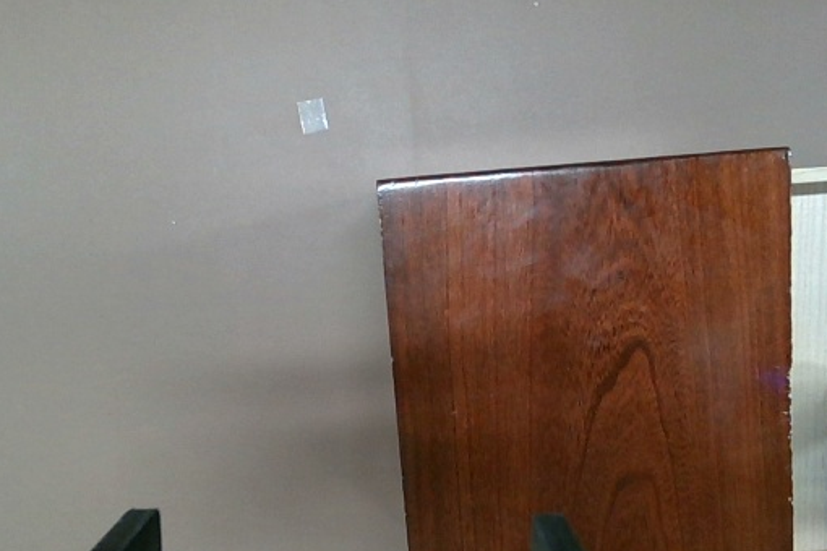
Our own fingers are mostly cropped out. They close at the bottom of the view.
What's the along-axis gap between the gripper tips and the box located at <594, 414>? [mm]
235
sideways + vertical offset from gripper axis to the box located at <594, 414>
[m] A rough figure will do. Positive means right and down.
(+0.14, +0.04)
